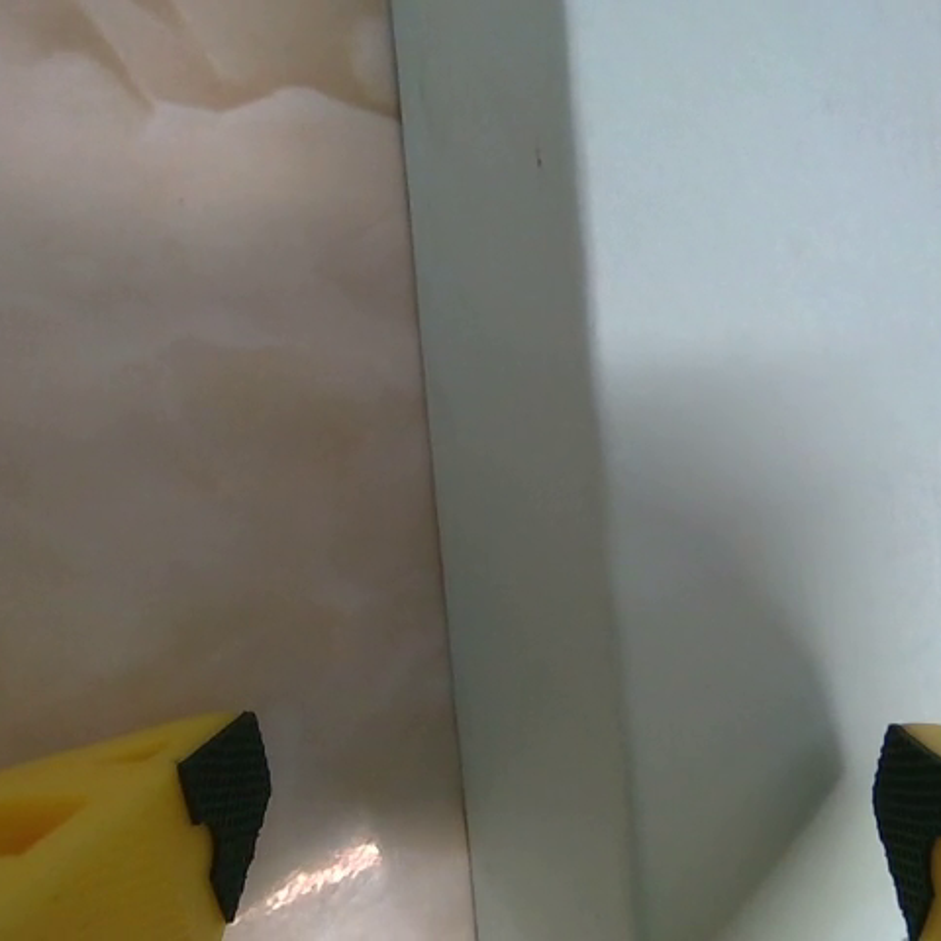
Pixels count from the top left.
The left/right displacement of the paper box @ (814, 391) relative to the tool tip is 30 mm to the right.
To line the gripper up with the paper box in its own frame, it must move 39 mm up.
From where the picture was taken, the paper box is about 97 mm away.
